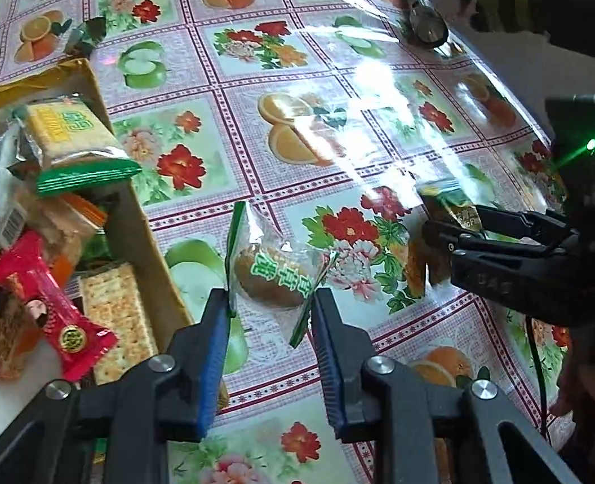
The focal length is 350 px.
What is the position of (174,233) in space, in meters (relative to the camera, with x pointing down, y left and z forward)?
(-0.005, 0.078, 0.211)

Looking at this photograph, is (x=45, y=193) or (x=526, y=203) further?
(x=526, y=203)

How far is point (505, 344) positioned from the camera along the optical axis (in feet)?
0.701

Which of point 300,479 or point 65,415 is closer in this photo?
point 65,415

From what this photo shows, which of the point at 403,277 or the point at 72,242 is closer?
the point at 72,242

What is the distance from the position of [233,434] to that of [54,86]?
30.0 centimetres

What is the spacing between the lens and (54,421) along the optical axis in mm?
52

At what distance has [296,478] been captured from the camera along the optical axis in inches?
6.22

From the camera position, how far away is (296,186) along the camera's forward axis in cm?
24.3

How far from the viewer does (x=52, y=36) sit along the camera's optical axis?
0.275 metres

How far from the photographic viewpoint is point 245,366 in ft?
0.601

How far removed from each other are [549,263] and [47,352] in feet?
0.896

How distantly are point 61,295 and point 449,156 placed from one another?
0.306 metres

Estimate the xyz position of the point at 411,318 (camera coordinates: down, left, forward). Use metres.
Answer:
(0.050, -0.074, 0.212)

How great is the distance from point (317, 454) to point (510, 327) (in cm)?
16.5

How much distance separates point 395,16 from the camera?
38.0cm

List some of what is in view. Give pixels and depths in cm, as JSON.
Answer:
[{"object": "yellow box", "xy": [137, 229], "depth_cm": 17.7}, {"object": "cake packet", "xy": [271, 272], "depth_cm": 11.5}]

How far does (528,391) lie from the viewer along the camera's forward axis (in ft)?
0.650
